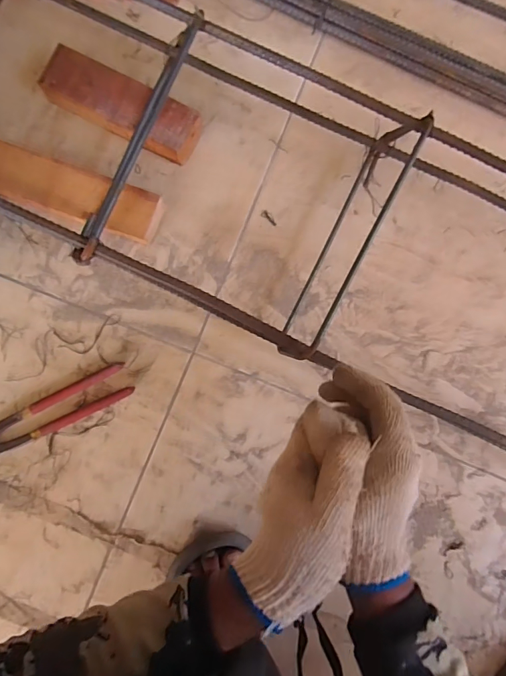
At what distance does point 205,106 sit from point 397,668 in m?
0.609

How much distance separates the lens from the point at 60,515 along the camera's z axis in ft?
1.691

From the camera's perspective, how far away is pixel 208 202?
540mm

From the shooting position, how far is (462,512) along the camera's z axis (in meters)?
0.543

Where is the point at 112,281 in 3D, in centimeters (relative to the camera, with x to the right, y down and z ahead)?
(-18.2, -7.5, 52.8)

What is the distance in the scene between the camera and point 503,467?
54.7cm

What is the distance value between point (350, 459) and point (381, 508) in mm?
51

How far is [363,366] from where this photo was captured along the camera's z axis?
21.48 inches

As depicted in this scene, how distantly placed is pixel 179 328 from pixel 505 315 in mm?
434

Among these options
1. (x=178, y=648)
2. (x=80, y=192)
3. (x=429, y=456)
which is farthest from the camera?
(x=429, y=456)

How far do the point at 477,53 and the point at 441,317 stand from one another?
38.3 centimetres

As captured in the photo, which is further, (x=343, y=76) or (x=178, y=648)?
(x=343, y=76)

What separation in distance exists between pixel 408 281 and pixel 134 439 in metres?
0.412

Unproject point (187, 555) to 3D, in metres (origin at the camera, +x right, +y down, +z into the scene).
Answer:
(-0.078, 0.255, 0.499)

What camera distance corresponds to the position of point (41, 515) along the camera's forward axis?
0.514m

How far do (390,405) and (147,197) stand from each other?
14.61 inches

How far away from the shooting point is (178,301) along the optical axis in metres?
0.533

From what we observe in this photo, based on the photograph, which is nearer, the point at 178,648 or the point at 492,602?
the point at 178,648

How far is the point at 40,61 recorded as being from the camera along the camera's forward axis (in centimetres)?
53.8

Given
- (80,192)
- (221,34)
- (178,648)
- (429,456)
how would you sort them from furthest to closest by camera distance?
(429,456), (80,192), (221,34), (178,648)

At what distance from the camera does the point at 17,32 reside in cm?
53.8

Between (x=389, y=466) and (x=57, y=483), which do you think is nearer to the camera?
(x=389, y=466)

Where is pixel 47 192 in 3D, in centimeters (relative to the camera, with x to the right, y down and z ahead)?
(-25.5, -18.1, 49.7)
